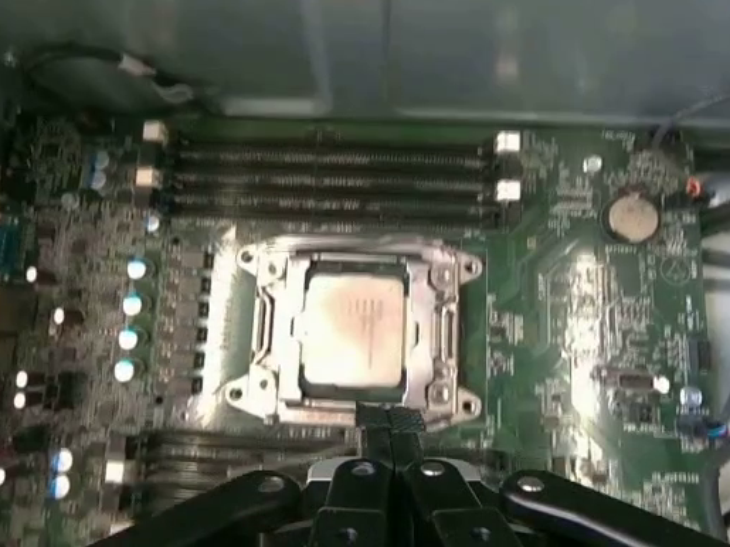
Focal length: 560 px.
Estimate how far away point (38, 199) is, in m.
0.25
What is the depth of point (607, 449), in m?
0.22
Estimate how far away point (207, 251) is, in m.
0.24
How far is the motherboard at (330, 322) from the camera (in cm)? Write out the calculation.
Actual span ≈ 28.7 cm
Edge pixels: (19, 333), (703, 309)
Span in pixels = √((703 − 19)² + (333 − 309)²) = 684 px
Depth = focal length × actual span ÷ span in pixels = 560 × 28.7 ÷ 684 = 23.5 cm
